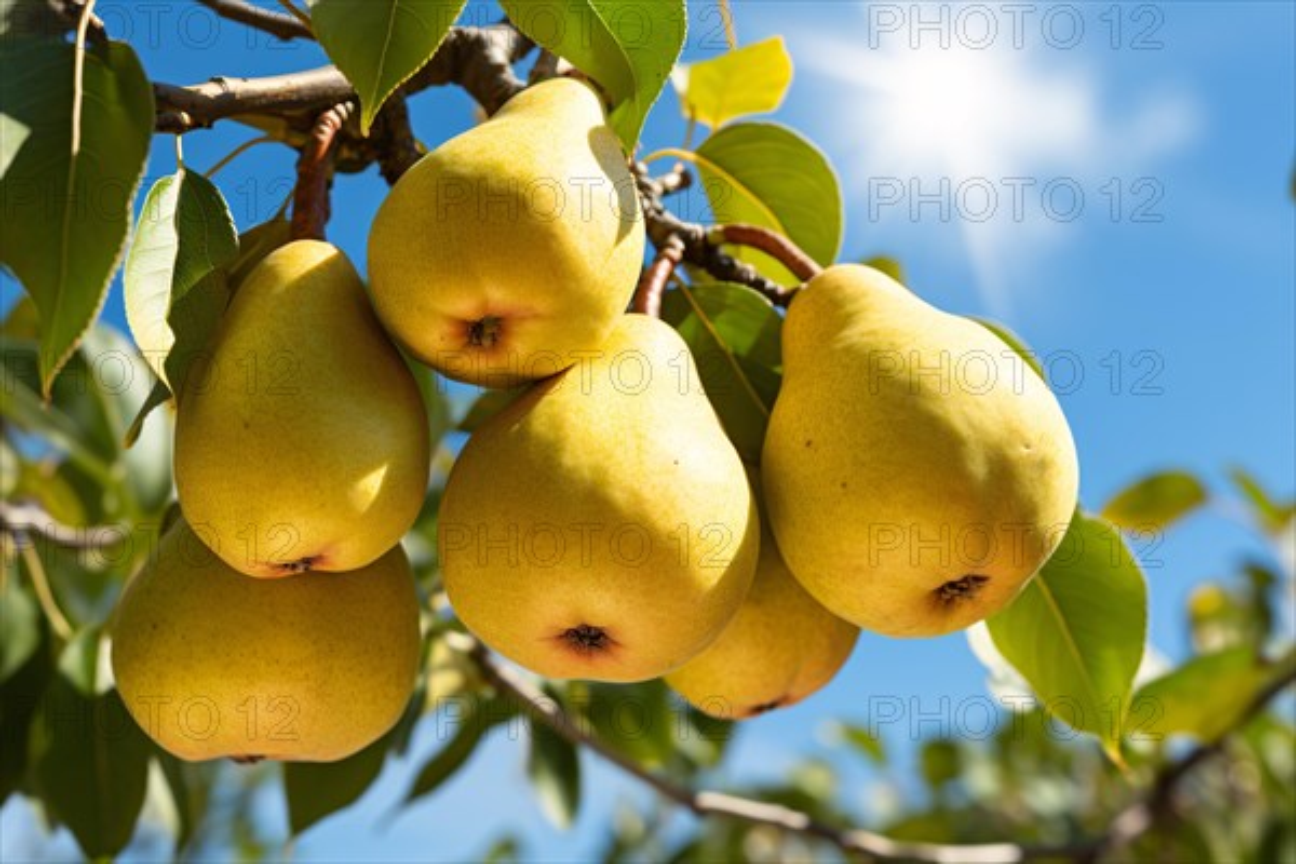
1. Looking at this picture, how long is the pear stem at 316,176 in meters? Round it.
Around 0.03 metres, longest side.
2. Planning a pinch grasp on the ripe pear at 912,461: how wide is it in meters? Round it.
It measures about 0.07 metres.
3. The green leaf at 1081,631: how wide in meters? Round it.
About 0.04 metres across.
